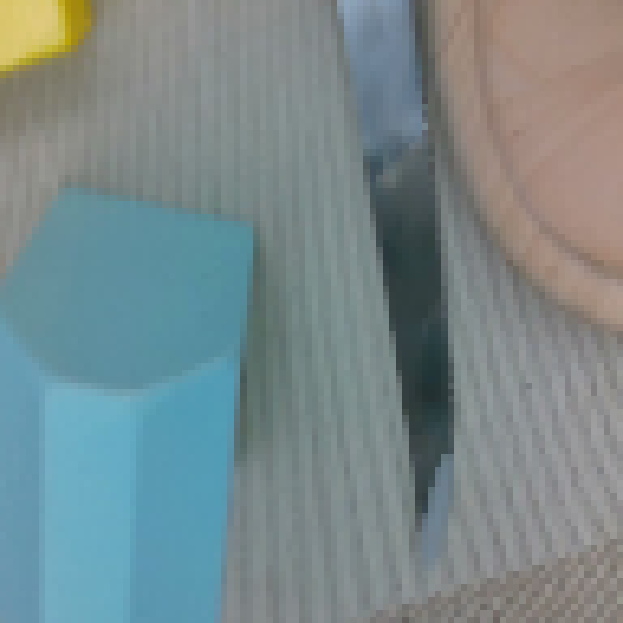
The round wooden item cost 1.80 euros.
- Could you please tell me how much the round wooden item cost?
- 1.80 euros
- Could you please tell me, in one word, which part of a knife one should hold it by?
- Handle
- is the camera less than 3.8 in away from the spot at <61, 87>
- No
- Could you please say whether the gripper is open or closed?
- Can't tell; no gripper is visible.
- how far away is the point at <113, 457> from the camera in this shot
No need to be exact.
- Roughly 6 in
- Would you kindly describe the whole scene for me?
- A blue block with angled sides stands out on the left, with part of a yellow object in the top corner. A shiny, tapering metal blade lies beside it, and a round, light wooden item is partly visible on the right. Everything rests on a ribbed, greyish fabric-like surface.
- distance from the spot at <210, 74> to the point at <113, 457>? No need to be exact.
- Roughly 3 in
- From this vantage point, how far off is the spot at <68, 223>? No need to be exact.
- Roughly 7 in
